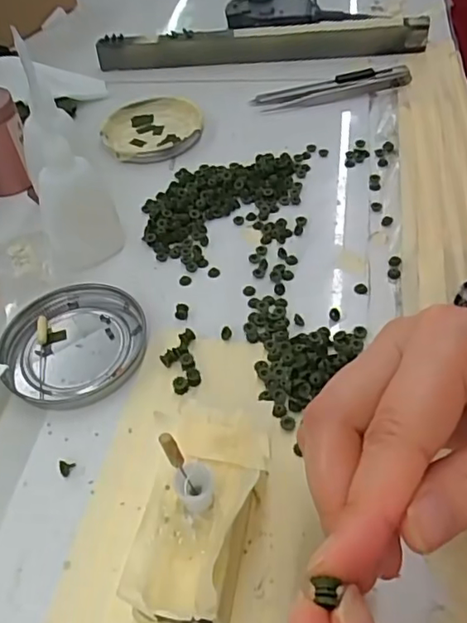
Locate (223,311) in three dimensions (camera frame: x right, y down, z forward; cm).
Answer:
(-0.5, 0.0, 32.3)

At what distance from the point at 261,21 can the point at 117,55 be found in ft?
0.442

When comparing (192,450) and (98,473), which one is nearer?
(192,450)

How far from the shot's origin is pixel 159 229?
0.368 m

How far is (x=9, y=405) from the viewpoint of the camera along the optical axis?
287 mm

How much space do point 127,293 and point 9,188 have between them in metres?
0.162

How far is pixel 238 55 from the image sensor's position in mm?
514

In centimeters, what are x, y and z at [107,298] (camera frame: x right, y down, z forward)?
(-7.4, -0.8, 33.5)

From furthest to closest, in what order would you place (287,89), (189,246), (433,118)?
(287,89)
(433,118)
(189,246)

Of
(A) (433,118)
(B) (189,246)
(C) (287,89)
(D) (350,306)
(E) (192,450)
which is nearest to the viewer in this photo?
(E) (192,450)

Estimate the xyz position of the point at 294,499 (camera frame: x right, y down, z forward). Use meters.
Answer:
(0.026, 0.081, 0.251)

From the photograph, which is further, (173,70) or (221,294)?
(173,70)

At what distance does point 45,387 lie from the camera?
299mm

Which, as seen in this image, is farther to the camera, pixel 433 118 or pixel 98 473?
pixel 433 118

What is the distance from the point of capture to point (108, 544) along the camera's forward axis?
245 millimetres

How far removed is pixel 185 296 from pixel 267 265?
0.173 feet

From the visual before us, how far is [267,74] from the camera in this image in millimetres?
502

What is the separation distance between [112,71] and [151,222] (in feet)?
0.779

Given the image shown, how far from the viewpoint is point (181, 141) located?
438mm

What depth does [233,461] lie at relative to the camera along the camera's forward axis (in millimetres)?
229

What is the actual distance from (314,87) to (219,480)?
0.357 m

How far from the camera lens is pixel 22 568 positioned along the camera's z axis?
0.242 m

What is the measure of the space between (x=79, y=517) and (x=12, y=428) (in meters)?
0.059
